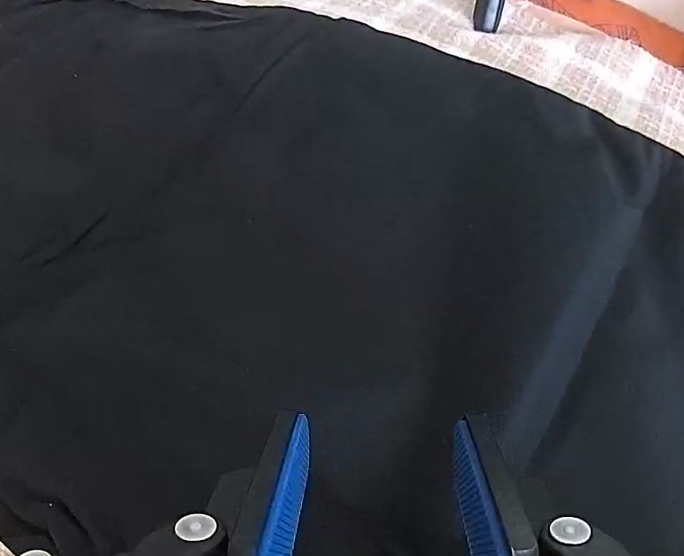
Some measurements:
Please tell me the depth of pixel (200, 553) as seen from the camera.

74 mm

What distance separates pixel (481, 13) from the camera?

286 mm

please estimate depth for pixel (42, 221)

201 mm

